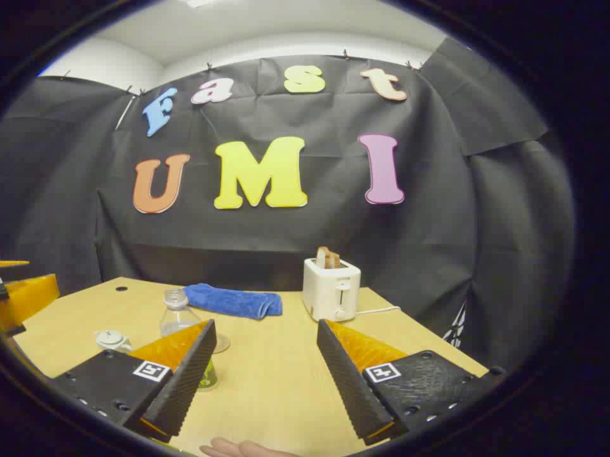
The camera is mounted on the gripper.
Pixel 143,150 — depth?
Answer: 76.1 centimeters
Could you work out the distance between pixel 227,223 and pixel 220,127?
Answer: 50.0 centimeters
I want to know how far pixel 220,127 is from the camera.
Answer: 75.1 centimeters
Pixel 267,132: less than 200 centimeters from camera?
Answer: yep
